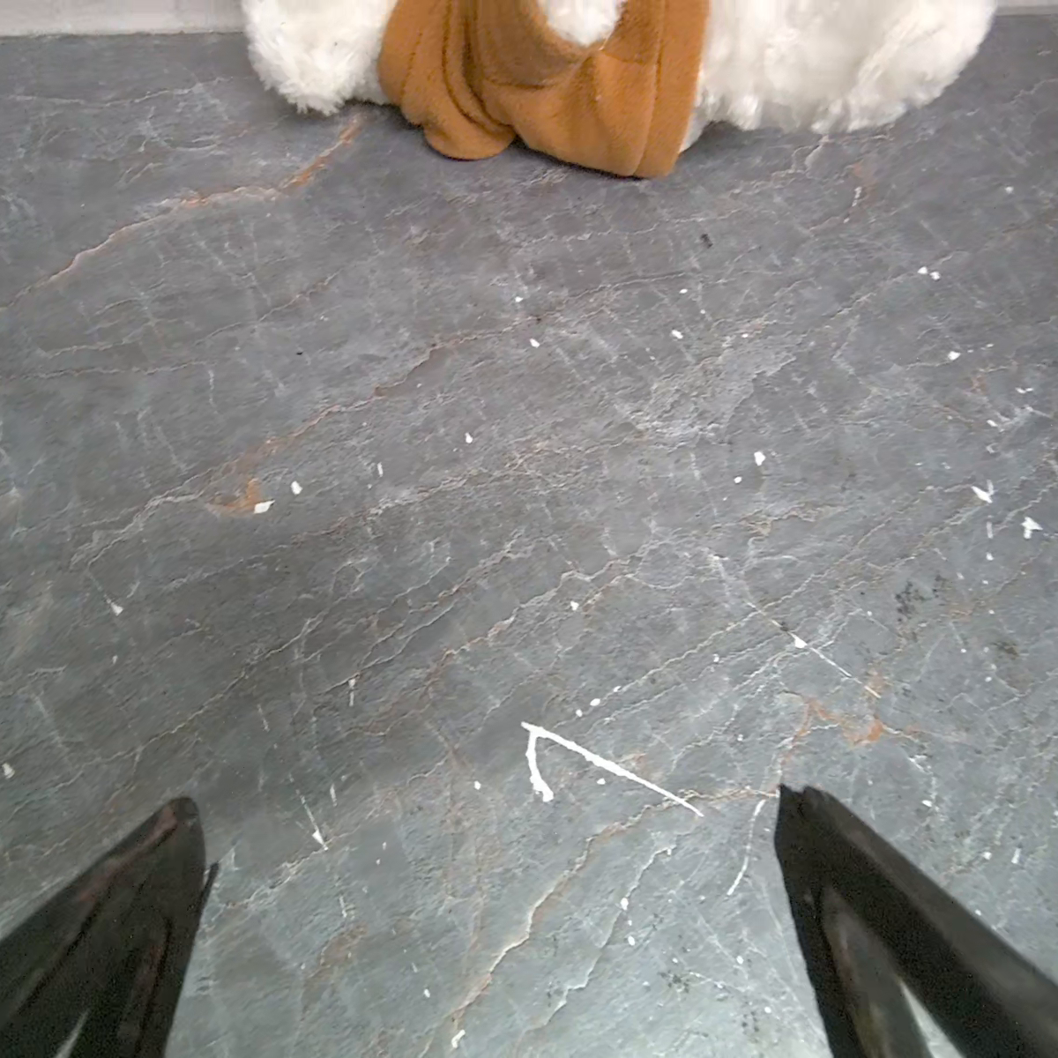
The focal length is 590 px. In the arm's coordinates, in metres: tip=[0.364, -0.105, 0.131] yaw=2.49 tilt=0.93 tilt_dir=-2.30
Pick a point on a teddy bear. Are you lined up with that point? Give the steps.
Teddy bear: at (569, 82)
Spot straight below the gripper: (455, 828)
Offset right in the image ≈ 0.038 m
Offset up in the image ≈ 0.269 m
Image right, in the arm's axes = (cos(yaw), sin(yaw)) = (cos(2.49), sin(2.49)) = (-0.795, 0.606)
Image up, in the arm's axes = (-sin(yaw), cos(yaw)) = (-0.606, -0.795)
Move = offset right × image right + offset up × image up = 0.038 × (-0.795, 0.606) + 0.269 × (-0.606, -0.795) = (-0.193, -0.191) m
Target = tip + move = (0.364, -0.105) + (-0.193, -0.191) = (0.171, -0.296) m
Distance to move = √((-0.193)² + (-0.191)²) = 0.272 m
Lined up (within 0.02 m)? 0.272 ≥ 0.02, so no
